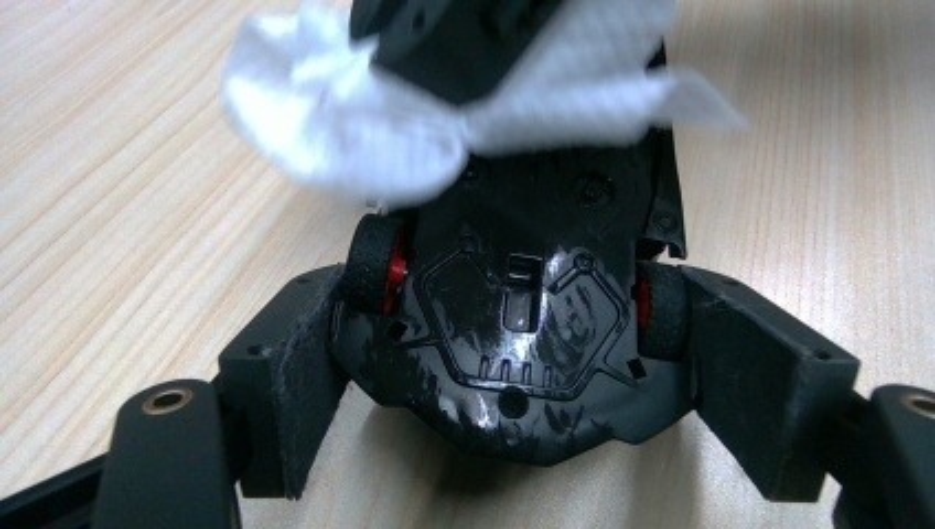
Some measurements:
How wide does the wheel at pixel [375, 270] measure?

10 mm

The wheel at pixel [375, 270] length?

17 mm

